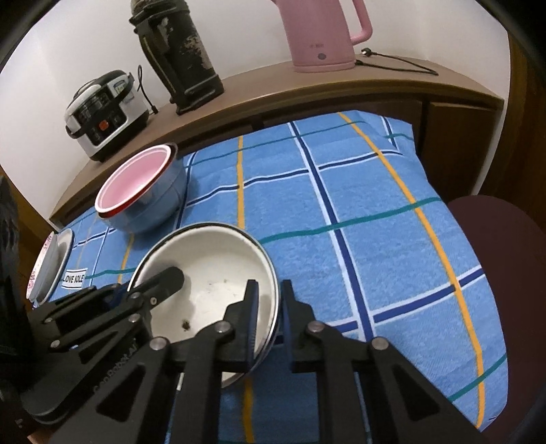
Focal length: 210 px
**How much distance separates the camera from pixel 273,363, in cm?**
11.4 centimeters

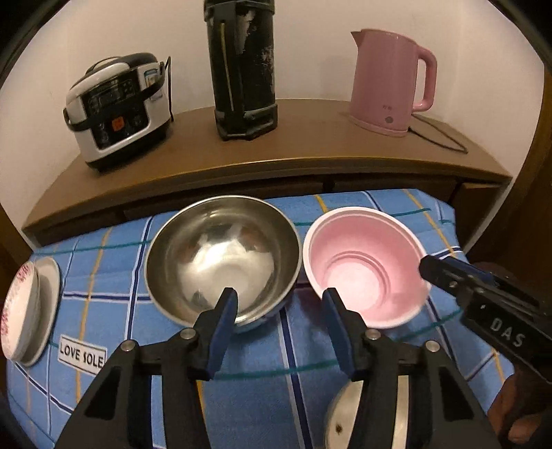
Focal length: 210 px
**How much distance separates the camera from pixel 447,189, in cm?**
35.3 centimeters

